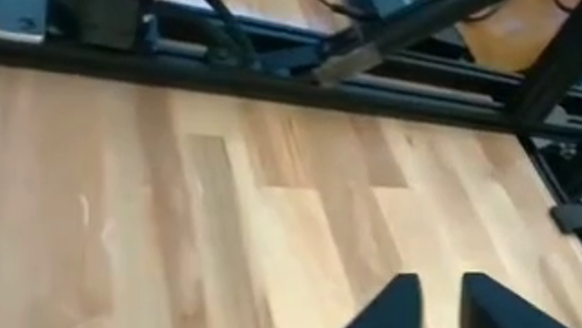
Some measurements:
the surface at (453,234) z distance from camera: 40.9 cm
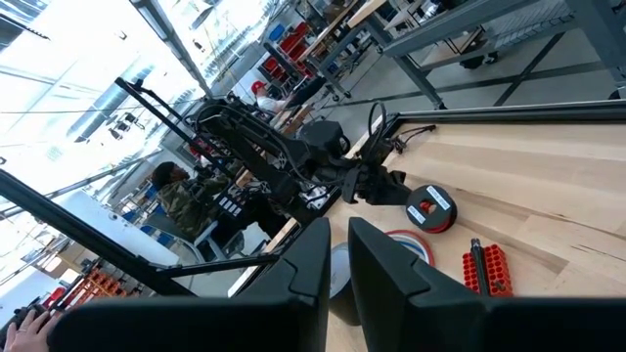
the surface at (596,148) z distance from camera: 37.5 cm
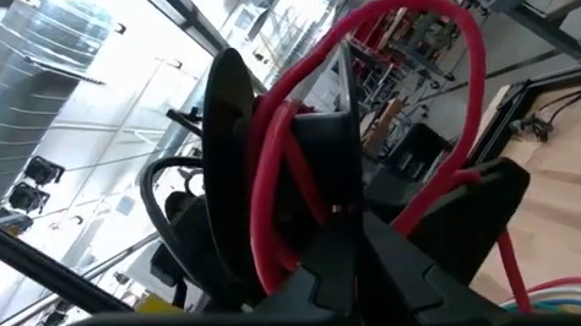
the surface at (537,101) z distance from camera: 63.2 cm
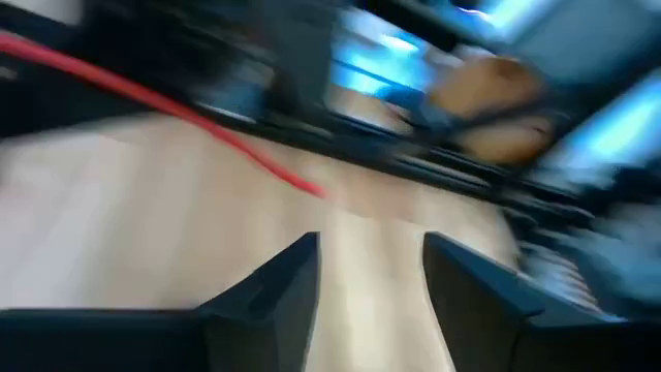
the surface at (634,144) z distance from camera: 58.5 cm
